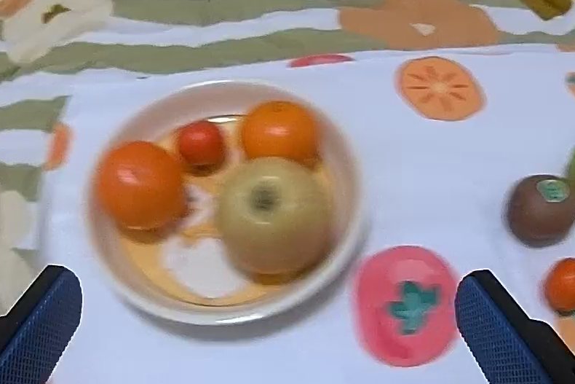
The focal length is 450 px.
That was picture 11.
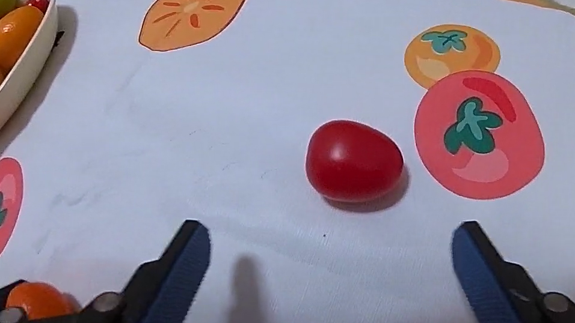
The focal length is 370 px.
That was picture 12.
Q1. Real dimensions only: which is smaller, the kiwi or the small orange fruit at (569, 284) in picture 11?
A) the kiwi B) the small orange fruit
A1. B

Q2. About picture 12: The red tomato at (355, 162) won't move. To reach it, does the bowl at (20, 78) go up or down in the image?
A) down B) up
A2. A

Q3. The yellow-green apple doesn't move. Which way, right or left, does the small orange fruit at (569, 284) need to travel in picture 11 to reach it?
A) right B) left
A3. B

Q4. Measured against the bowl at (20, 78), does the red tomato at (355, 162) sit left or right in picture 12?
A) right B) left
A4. A

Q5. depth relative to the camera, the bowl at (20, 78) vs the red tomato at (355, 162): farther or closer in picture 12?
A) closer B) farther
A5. B

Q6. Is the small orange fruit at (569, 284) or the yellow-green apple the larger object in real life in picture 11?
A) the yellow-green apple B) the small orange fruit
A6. A

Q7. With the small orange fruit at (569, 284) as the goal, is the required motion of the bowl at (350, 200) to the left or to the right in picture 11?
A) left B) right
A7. B

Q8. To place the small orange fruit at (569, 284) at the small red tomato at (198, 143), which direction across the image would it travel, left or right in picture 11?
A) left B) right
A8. A

